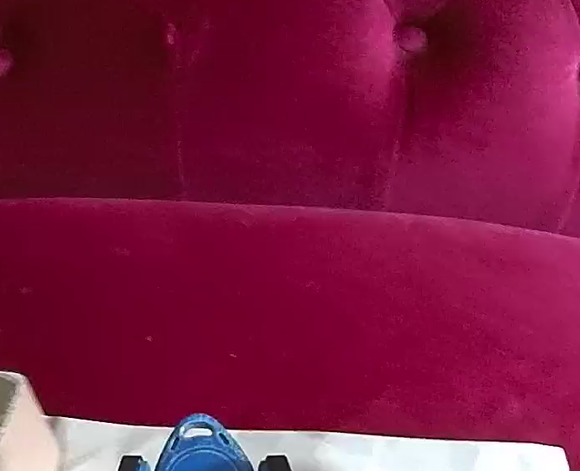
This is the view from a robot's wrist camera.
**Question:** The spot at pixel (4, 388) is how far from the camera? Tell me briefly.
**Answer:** Somewhere near 18.8 cm.

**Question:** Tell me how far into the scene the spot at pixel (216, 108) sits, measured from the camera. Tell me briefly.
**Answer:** 40.2 cm.

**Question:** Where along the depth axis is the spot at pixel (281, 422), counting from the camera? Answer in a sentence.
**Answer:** It's about 25.2 cm away.

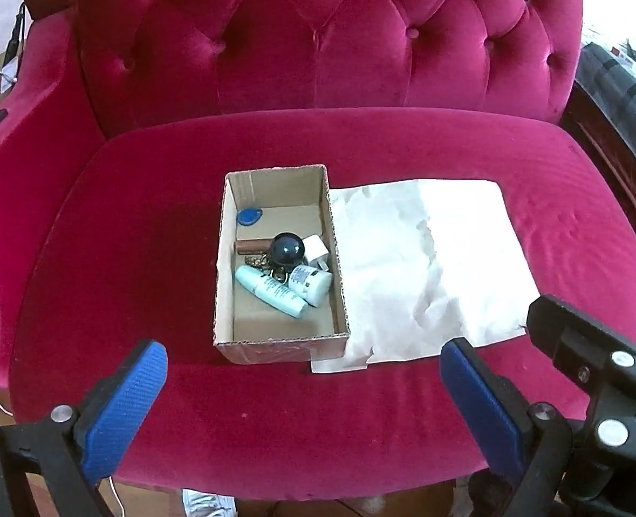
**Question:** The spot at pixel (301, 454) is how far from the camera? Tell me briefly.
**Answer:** Somewhere near 27.6 cm.

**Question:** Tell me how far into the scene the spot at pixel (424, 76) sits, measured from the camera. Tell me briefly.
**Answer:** 54.5 cm.

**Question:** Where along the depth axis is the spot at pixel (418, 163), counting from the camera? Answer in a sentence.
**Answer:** It's about 48.0 cm away.

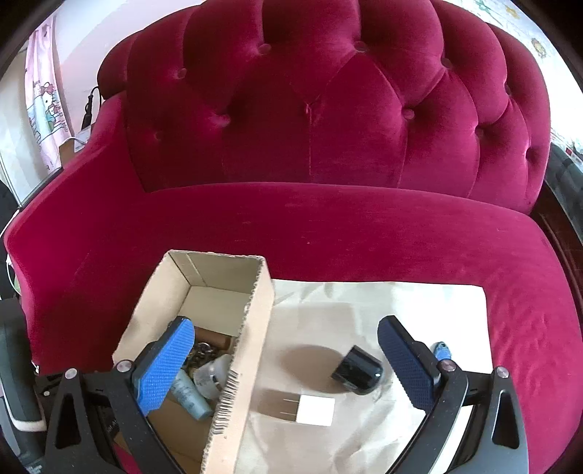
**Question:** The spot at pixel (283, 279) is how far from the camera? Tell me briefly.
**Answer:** Somewhere near 26.5 cm.

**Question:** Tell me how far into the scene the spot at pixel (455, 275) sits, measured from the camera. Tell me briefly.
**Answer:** 23.8 cm.

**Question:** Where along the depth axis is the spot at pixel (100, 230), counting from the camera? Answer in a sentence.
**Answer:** It's about 37.9 cm away.

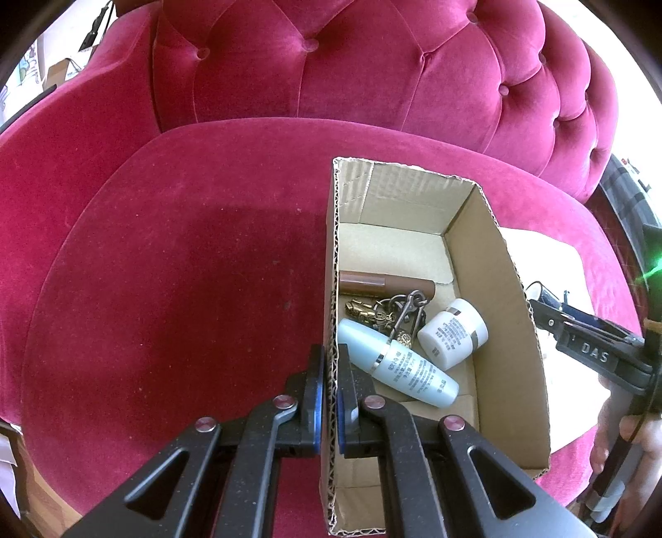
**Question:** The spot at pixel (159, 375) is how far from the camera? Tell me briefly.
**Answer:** Somewhere near 13.3 cm.

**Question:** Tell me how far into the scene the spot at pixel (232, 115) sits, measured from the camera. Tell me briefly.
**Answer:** 33.8 cm.

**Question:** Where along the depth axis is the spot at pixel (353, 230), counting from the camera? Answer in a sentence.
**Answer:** It's about 20.6 cm away.

